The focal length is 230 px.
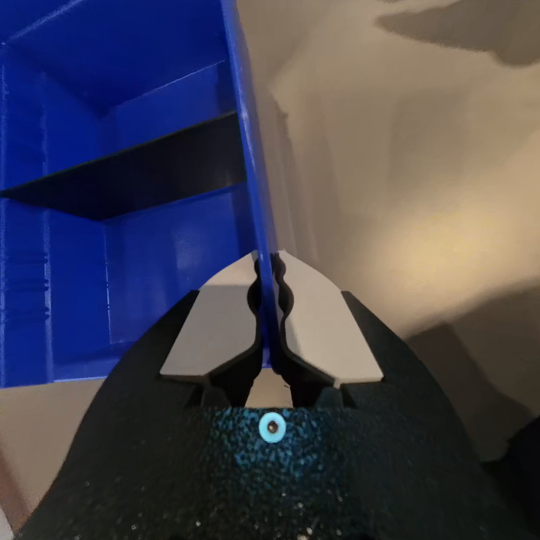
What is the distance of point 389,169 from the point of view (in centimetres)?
18.2

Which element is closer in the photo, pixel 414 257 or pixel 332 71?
pixel 414 257

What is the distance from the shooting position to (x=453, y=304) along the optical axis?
16.4cm

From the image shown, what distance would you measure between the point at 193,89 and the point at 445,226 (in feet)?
0.86

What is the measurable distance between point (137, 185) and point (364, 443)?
22.4 cm

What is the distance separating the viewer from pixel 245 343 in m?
0.07

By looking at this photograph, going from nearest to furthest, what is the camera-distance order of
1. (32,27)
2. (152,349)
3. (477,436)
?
(152,349) < (477,436) < (32,27)

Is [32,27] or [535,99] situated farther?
[32,27]

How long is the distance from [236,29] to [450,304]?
218mm

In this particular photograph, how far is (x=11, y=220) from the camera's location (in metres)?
0.18

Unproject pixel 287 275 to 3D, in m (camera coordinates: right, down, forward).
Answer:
(0.008, 0.003, 0.106)

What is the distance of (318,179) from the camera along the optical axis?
0.643 feet

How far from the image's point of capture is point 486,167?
6.53 inches

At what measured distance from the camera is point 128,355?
2.70 inches

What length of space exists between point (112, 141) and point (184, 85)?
0.10 meters

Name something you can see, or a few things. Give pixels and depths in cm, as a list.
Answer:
- dark divider (131,187): 19.3 cm
- blue bin (140,263): 22.9 cm
- pale tabletop (409,204): 17.7 cm

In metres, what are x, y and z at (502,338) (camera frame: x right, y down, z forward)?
(0.159, 0.047, 0.155)

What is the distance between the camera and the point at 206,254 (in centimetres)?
21.1
